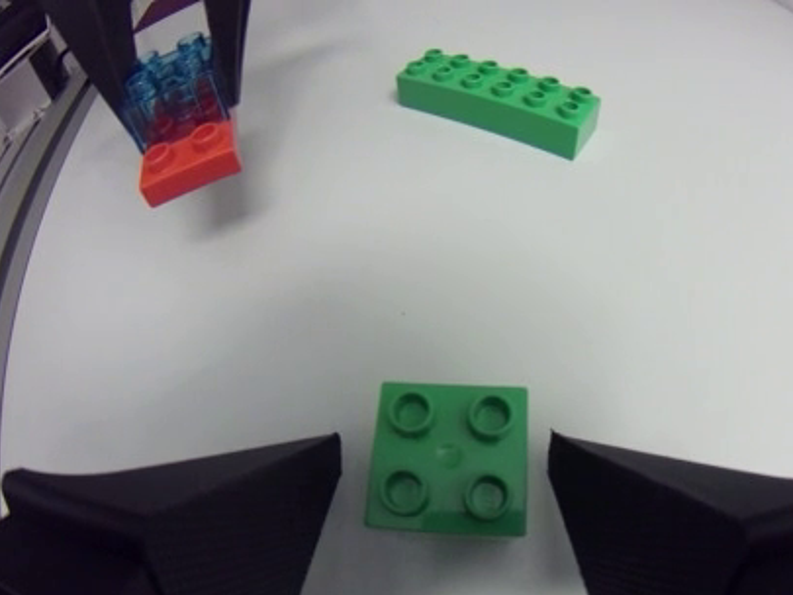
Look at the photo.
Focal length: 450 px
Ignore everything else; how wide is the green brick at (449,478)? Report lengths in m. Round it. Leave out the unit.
0.03

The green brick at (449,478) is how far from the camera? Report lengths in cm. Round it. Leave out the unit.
9

